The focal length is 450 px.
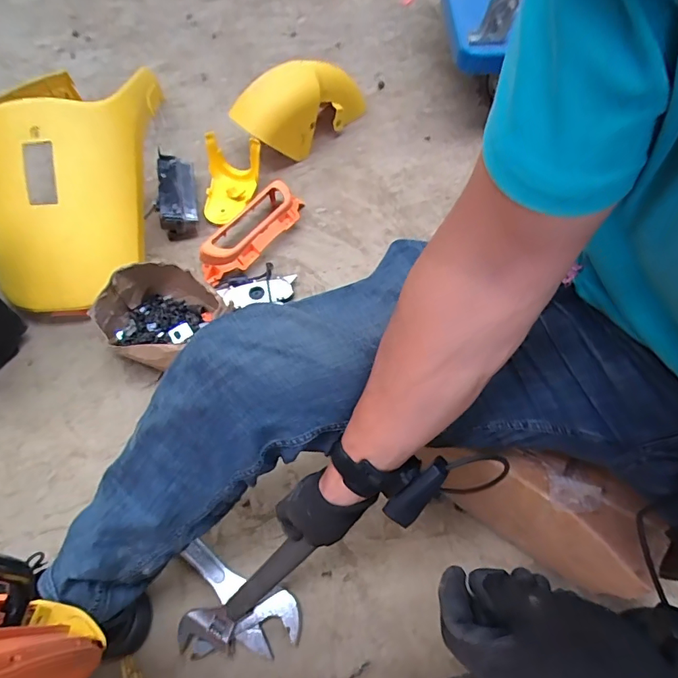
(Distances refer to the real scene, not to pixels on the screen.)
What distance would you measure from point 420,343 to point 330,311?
0.103 metres

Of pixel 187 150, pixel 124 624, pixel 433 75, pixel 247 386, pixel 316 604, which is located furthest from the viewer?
pixel 433 75

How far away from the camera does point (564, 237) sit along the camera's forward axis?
10.39 inches

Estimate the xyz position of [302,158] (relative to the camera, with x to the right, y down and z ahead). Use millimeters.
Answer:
(-84, -395, 1065)

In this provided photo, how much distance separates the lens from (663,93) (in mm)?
192

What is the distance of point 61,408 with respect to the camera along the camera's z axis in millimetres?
741

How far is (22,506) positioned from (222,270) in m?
0.510

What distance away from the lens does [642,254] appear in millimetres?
264

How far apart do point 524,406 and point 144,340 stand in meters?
0.661

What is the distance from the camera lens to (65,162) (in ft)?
2.806

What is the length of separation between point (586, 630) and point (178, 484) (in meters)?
0.355

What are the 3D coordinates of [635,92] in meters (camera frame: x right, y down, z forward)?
(0.117, -0.095, 0.194)

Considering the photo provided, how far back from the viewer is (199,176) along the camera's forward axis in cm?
104.8

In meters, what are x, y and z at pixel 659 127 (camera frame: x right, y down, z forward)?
(0.138, -0.089, 0.211)

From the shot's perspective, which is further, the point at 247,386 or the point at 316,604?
the point at 316,604

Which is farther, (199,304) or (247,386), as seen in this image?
(199,304)

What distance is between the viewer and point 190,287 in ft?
2.698

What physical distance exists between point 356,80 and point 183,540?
3.765 feet

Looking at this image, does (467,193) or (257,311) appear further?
(257,311)

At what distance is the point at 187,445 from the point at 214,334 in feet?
0.358

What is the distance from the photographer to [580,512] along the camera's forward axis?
0.433 m

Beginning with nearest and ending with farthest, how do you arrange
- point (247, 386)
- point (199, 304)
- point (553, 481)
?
point (247, 386) < point (553, 481) < point (199, 304)

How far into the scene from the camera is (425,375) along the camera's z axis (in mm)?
321
